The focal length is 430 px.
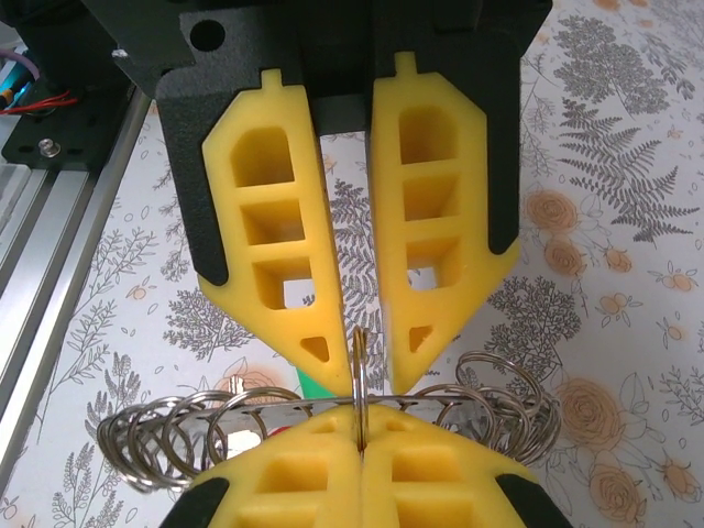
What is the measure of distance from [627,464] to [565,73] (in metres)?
0.347

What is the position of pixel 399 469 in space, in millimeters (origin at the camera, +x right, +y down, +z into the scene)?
(7, 34, 71)

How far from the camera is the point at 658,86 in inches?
16.06

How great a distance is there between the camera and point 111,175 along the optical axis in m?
0.318

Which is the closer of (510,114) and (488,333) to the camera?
(510,114)

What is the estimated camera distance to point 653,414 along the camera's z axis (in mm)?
249

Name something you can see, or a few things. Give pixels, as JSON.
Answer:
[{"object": "keyring", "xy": [166, 441]}]

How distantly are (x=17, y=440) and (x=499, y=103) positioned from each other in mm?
278

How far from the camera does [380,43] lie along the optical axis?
3.00 inches

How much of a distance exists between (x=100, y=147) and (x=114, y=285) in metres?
0.117

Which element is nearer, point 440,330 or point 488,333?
point 440,330

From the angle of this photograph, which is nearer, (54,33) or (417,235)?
(417,235)

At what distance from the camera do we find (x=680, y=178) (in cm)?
34.7

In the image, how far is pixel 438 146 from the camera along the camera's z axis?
87mm

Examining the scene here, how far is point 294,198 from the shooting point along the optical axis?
8.1 centimetres

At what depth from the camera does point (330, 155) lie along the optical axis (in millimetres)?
338

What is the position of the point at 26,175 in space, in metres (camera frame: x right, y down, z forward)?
(-0.242, -0.065, 0.313)
